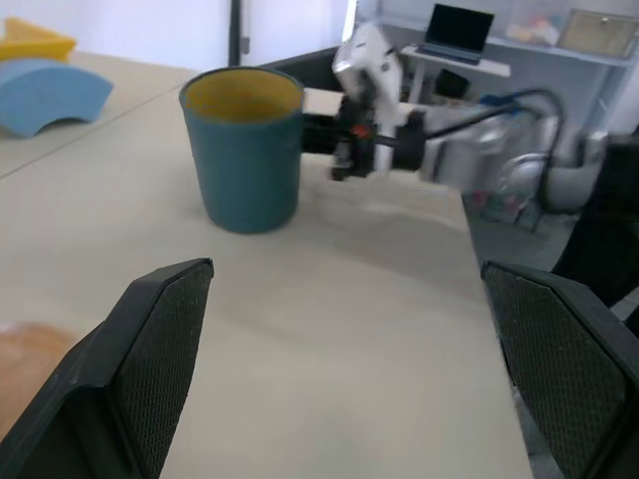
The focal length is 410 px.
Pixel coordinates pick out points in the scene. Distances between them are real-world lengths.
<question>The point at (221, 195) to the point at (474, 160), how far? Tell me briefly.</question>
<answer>roughly 19.4 cm</answer>
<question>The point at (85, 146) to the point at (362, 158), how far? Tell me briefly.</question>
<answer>roughly 28.0 cm</answer>
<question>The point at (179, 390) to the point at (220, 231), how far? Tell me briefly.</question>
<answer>roughly 23.1 cm</answer>
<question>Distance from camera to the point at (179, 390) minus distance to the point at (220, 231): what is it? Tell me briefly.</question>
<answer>About -22.3 cm.</answer>
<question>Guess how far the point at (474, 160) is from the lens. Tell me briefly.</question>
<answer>I'd say 31.3 cm.</answer>
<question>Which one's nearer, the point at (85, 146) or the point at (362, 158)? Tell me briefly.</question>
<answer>The point at (362, 158), it seems.</answer>
